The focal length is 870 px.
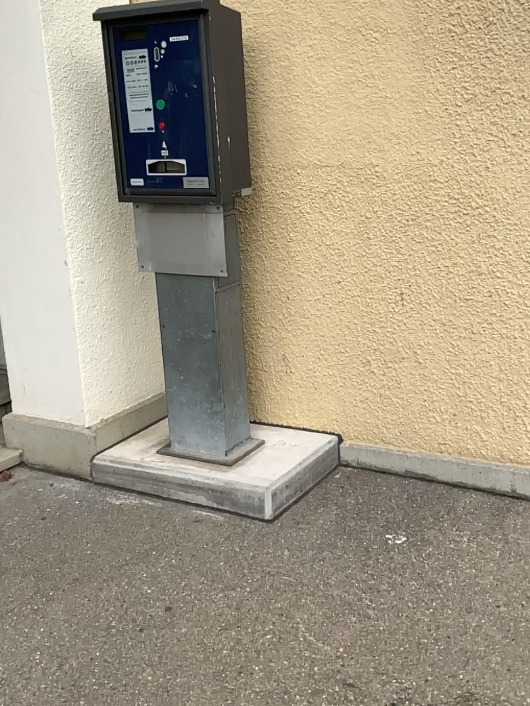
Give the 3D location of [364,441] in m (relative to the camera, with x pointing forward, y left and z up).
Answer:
(3.46, -0.39, -0.35)

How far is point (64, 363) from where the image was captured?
3.42 meters

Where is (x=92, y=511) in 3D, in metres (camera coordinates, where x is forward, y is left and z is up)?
(3.25, 0.63, -0.58)

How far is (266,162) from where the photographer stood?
11.0 feet

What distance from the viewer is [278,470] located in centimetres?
324

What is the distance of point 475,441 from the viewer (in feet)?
10.6

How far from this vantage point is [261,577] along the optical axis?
2.78m

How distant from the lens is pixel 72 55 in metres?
3.13

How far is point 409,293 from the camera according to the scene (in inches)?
126

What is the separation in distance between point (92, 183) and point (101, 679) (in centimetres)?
181

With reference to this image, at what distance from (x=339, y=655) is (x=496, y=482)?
108 centimetres

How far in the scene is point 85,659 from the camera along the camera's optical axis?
244cm

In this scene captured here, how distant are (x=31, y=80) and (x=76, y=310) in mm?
871

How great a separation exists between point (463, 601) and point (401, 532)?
45 centimetres

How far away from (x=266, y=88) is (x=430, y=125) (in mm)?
673

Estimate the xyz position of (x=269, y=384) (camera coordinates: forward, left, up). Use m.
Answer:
(3.62, -0.02, -0.13)

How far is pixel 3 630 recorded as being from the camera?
2.59 m

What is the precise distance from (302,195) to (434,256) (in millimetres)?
568
